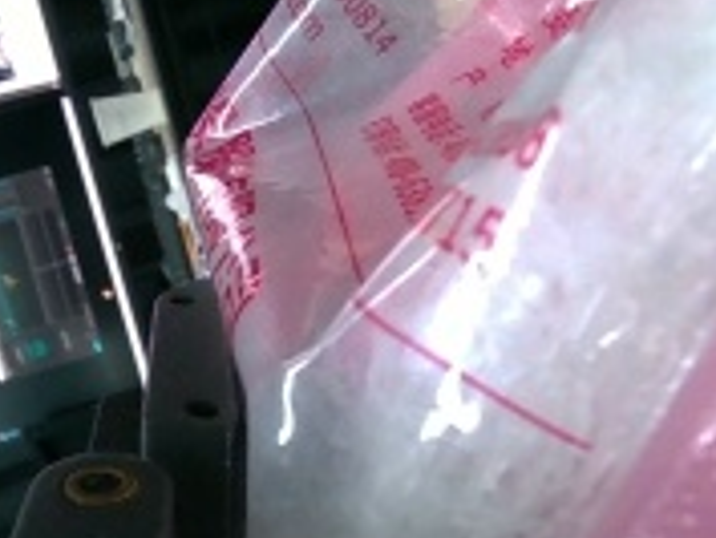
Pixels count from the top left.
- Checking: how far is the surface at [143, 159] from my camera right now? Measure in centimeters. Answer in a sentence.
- In camera coordinates, the surface at [143, 159] has a depth of 150.2 cm.
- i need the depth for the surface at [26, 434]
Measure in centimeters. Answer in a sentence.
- From where the picture was taken, the surface at [26, 434] is about 162.7 cm away.
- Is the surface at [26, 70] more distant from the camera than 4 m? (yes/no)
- No
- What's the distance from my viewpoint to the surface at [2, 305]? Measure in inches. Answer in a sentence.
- In this image, the depth of the surface at [2, 305] is roughly 62.5 in.
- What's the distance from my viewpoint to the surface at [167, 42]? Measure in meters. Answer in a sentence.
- Along the camera's viewing axis, the surface at [167, 42] is 1.151 m out.
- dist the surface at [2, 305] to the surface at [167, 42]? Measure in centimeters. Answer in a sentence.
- A string stretched from the surface at [2, 305] to the surface at [167, 42] would measure 70.8 cm.
